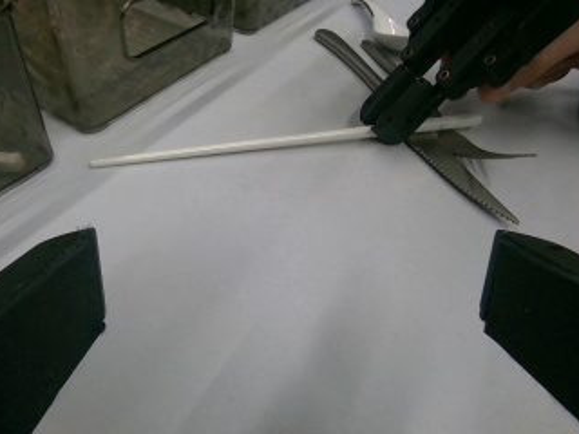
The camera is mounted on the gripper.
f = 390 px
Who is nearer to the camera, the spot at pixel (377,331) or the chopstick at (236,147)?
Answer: The spot at pixel (377,331)
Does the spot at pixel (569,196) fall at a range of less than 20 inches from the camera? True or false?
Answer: True
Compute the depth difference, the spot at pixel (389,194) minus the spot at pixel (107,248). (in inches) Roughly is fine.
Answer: Approximately 2 inches
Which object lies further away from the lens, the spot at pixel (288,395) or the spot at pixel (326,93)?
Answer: The spot at pixel (326,93)
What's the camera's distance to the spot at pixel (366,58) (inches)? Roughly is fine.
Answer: Approximately 13 inches
